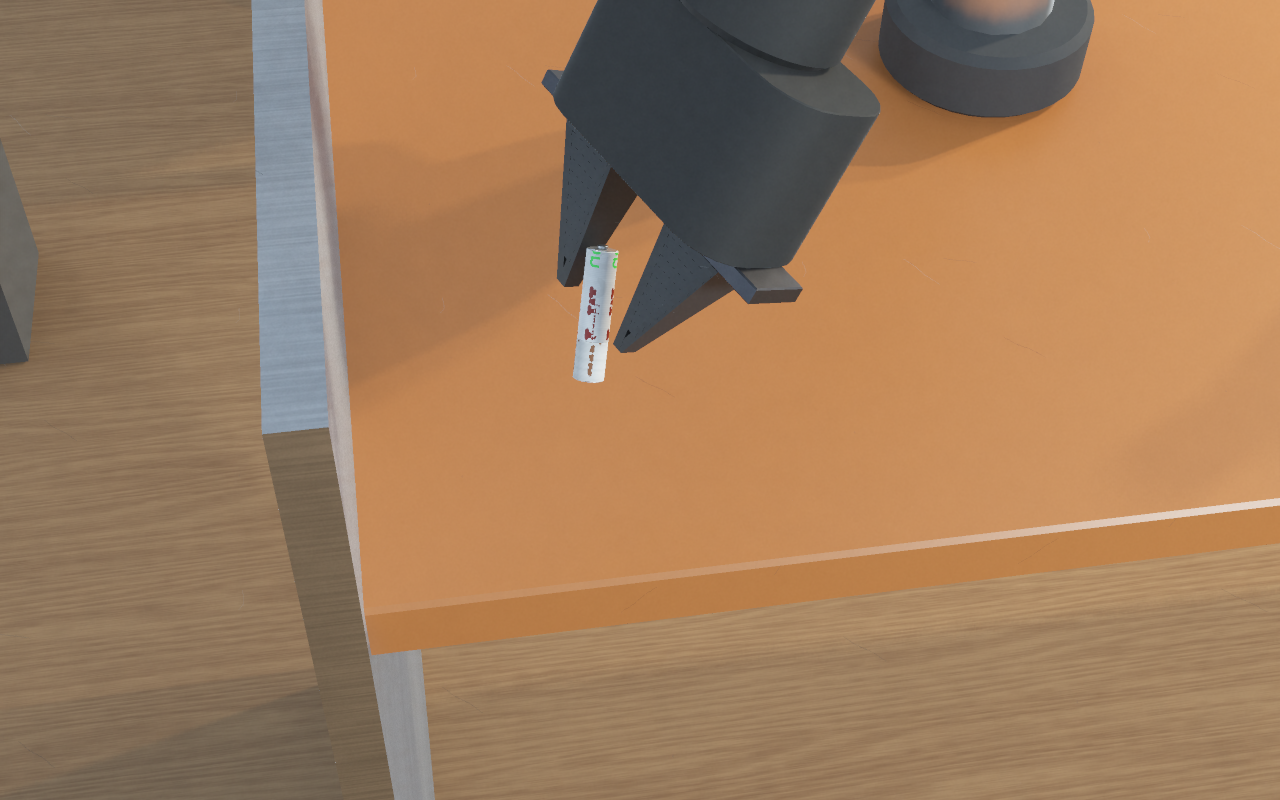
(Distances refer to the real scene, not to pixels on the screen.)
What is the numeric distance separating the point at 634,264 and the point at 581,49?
21.0cm

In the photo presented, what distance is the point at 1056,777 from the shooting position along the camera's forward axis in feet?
4.943

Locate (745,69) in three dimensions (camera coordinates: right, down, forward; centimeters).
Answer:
(3.0, -9.3, 48.3)

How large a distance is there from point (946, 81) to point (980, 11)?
3.4 cm

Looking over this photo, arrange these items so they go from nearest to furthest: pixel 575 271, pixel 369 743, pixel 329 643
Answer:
pixel 575 271
pixel 329 643
pixel 369 743

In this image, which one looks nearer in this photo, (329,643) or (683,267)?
(683,267)

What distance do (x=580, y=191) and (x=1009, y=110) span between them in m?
0.311

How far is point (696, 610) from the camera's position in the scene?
0.649m

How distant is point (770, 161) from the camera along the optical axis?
0.488m

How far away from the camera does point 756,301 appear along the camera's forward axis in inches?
20.02

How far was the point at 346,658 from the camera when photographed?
24.32 inches

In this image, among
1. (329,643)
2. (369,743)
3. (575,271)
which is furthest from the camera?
(369,743)

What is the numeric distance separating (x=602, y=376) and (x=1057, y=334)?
9.23 inches

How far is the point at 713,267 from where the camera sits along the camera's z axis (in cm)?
51.6

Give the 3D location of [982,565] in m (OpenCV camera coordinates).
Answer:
(0.131, 0.063, 0.657)

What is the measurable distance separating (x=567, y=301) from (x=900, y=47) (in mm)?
211

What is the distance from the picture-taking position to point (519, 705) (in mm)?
1542

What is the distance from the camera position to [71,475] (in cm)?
170.2

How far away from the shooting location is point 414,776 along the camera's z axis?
38.92 inches

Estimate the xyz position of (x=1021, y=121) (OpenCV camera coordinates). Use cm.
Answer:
(17.8, -13.0, 80.3)

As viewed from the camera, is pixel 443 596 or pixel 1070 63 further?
pixel 1070 63

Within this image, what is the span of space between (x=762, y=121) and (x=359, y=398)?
0.258m

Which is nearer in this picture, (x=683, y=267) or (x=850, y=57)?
(x=683, y=267)
